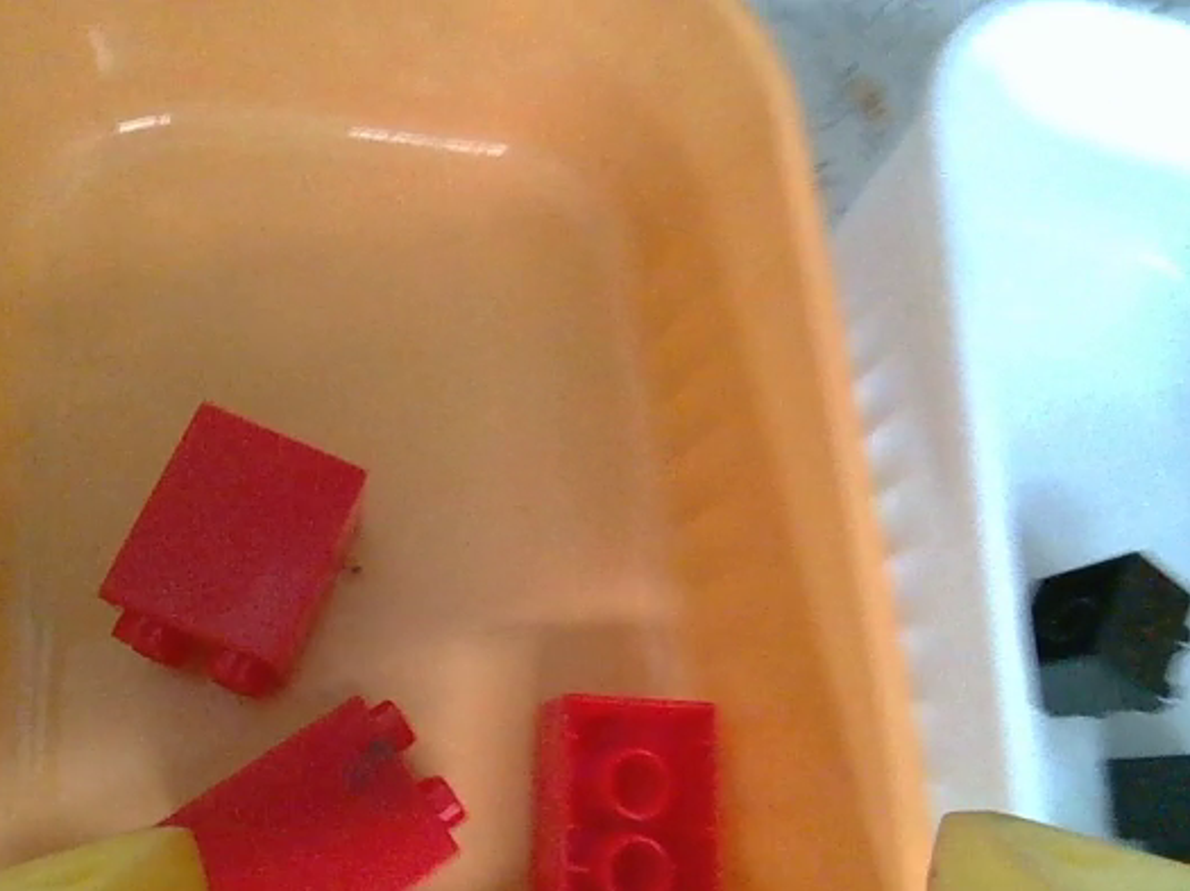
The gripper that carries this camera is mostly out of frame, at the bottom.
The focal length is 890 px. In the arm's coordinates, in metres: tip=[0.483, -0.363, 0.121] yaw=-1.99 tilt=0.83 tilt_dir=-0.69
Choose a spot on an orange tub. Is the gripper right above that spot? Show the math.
Orange tub: at (493, 248)
Spot straight below the gripper: (441, 862)
Gap right in the image ≈ 0.008 m
Gap up in the image ≈ 0.140 m
Image right, in the arm's axes = (cos(yaw), sin(yaw)) = (cos(-1.99), sin(-1.99)) = (-0.407, -0.913)
Image up, in the arm's axes = (-sin(yaw), cos(yaw)) = (0.913, -0.407)
Move = gap right × image right + gap up × image up = 0.008 × (-0.407, -0.913) + 0.140 × (0.913, -0.407) = (0.125, -0.064) m
New position = tip + move = (0.483, -0.363) + (0.125, -0.064) = (0.608, -0.427) m
Distance to move = √(0.125² + (-0.064)²) = 0.140 m
Lined up (within 0.02 m)? 0.140 ≥ 0.02, so no
